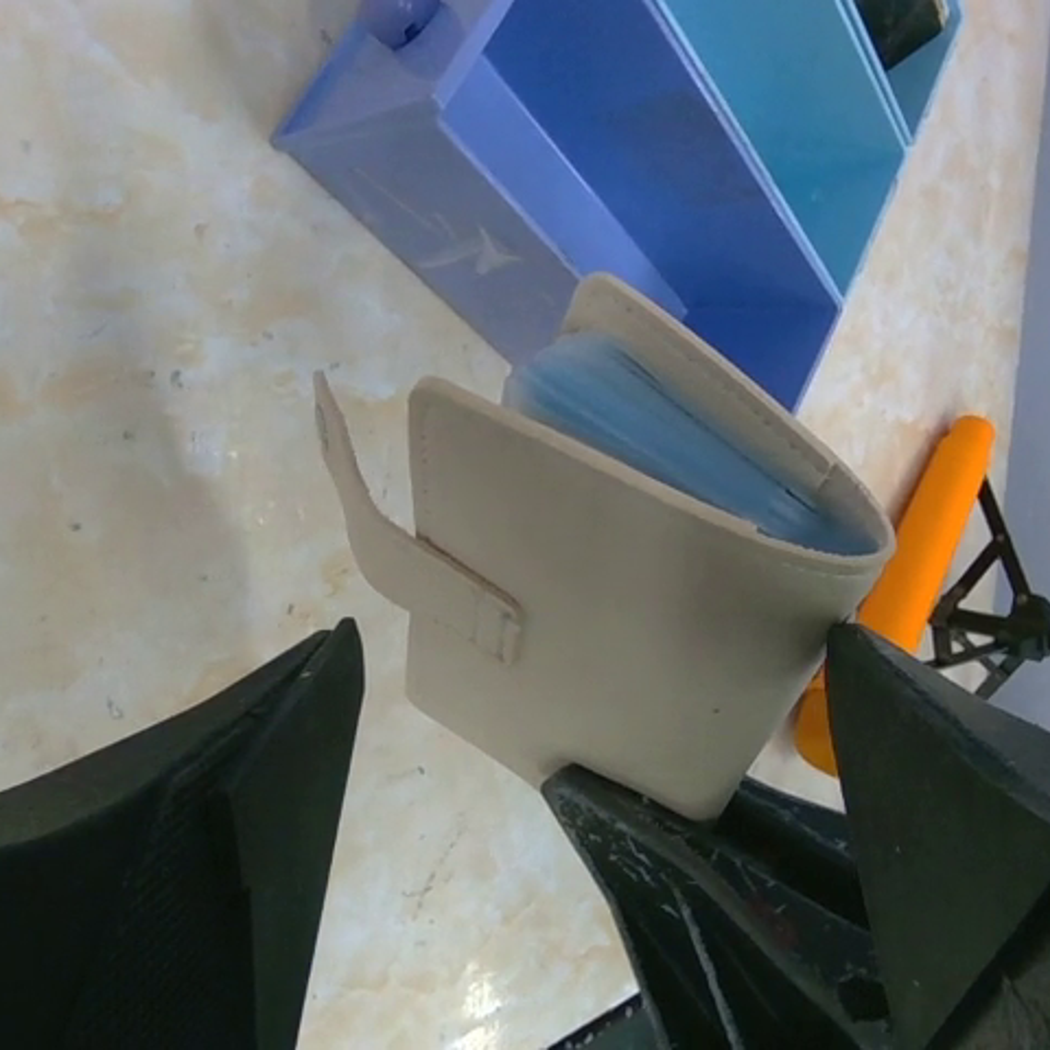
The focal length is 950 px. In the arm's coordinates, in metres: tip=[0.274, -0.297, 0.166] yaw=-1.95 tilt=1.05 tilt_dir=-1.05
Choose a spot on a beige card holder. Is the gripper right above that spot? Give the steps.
Beige card holder: at (617, 628)
Spot straight below the gripper: (174, 549)
Error right in the picture ≈ 0.016 m
Error up in the picture ≈ -0.001 m
Picture right, in the arm's axes = (cos(yaw), sin(yaw)) = (cos(-1.95), sin(-1.95)) = (-0.370, -0.929)
Picture up, in the arm's axes = (-sin(yaw), cos(yaw)) = (0.929, -0.370)
Move = error right × picture right + error up × picture up = 0.016 × (-0.370, -0.929) + (-0.001) × (0.929, -0.370) = (-0.007, -0.014) m
Goal = tip + move = (0.274, -0.297) + (-0.007, -0.014) = (0.267, -0.311) m
Length of the move = √((-0.007)² + (-0.014)²) = 0.016 m
Lined up (within 0.02 m)? 0.016 < 0.02, so yes
